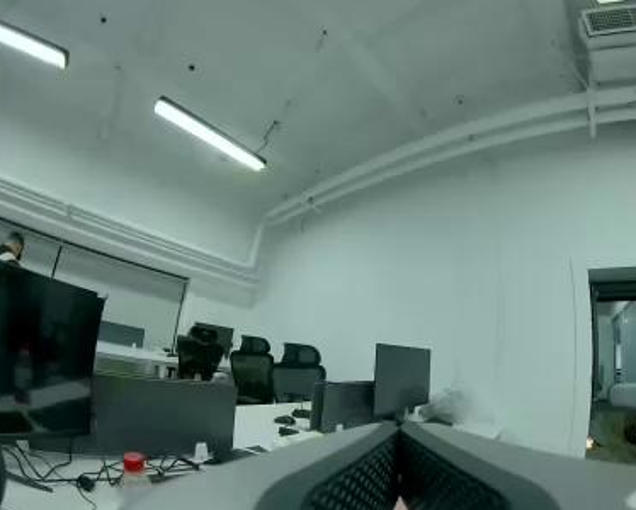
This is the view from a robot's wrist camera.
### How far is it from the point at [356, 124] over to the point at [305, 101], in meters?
Straight line: 0.58 m.

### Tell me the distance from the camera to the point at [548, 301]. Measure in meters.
Its depth is about 1.17 m.

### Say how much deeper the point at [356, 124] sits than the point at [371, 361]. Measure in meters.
Approximately 0.58 m.

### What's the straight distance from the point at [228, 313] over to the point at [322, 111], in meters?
Close to 3.00 m.

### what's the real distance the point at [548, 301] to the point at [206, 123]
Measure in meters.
Straight line: 3.09 m.

